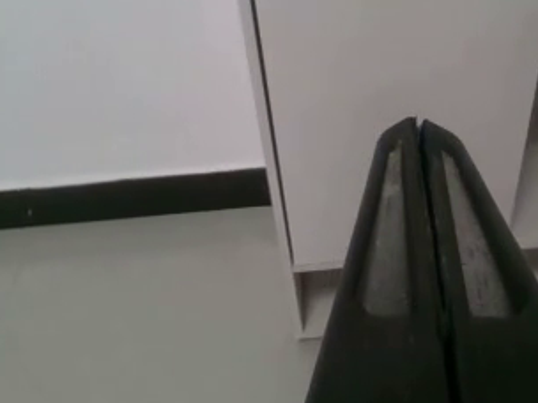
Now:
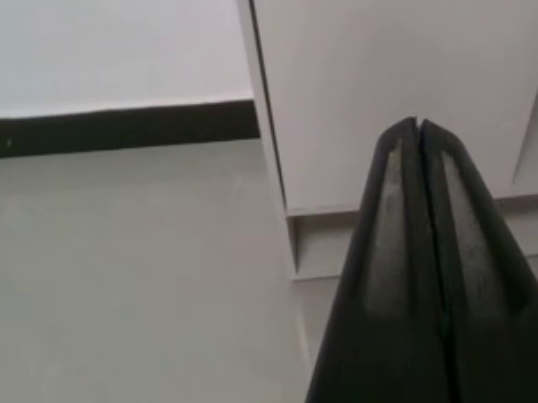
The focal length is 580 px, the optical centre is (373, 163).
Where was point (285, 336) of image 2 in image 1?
[292, 395]
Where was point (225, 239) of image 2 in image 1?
[234, 301]
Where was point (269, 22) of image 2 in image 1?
[279, 86]
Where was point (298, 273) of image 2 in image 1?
[305, 331]
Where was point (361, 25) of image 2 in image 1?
[361, 88]
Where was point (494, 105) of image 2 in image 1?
[486, 161]
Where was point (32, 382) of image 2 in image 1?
out of view
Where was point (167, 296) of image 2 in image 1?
[176, 357]
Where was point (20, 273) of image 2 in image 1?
[34, 336]
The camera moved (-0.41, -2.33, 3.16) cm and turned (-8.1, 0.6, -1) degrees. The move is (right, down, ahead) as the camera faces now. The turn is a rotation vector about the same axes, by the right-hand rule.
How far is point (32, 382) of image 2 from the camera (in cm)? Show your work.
Match in image 1: out of view, so can't triangulate
Depth by eye ≈ 53.6 cm
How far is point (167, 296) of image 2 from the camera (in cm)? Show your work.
Match in image 1: (176, 357)
Lens distortion: small
Without the rotation = (176, 357) rotated by (8.1, -0.6, 1) degrees = (174, 267)
Parallax in y = 267 − 296 = -29 px
Pixels from centre = 267 − 163 = 104 px
Depth = (focal length × move down − pixels from centre × move ahead) / parallax = (580 × (-2.33) − 104 × 3.16) / (-29) = (-1351.4 − 328.64) / (-29) = -1680.04 / (-29) = 57.9 cm
